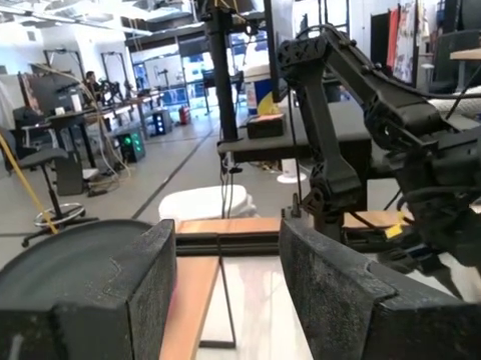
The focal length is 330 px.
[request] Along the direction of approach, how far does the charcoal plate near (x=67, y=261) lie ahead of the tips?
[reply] 22.5 cm
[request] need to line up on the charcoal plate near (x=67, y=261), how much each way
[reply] Left by 16.4 cm, down by 15.9 cm
